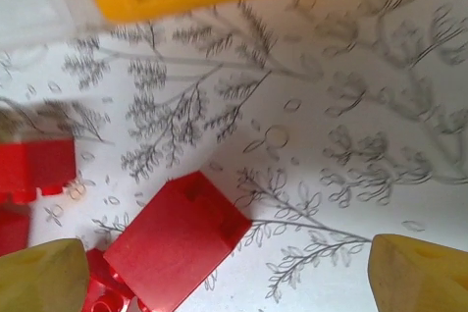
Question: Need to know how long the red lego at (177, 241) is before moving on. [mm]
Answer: 48

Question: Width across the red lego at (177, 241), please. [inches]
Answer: 1.2

